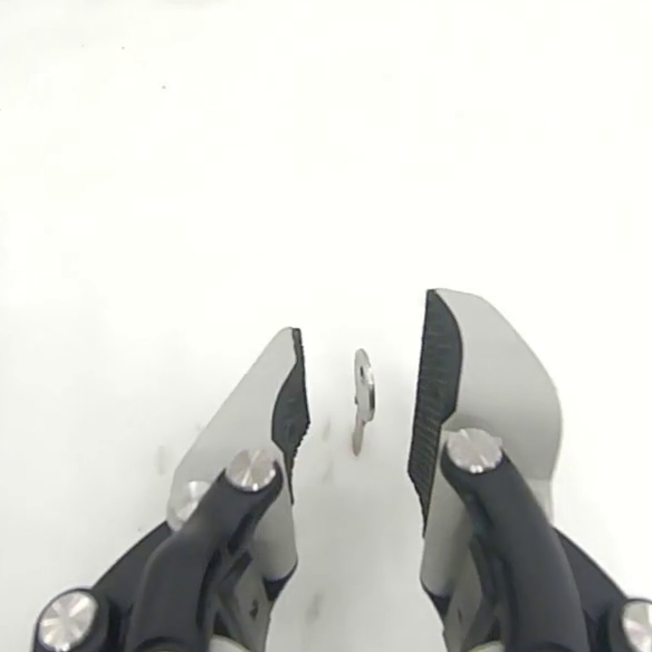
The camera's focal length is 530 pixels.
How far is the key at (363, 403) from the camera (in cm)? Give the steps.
Physical size ≈ 2.7 cm
Edges: (363, 441), (365, 351)
Size in pixels = sqrt((365 - 363)^2 + (441 - 351)^2) = 90 px
Distance from the camera = focal length * physical size / size in pixels = 530 * 2.7 / 90 = 15.9 cm
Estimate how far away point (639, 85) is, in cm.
18.8
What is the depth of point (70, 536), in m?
0.153
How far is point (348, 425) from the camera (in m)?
0.157
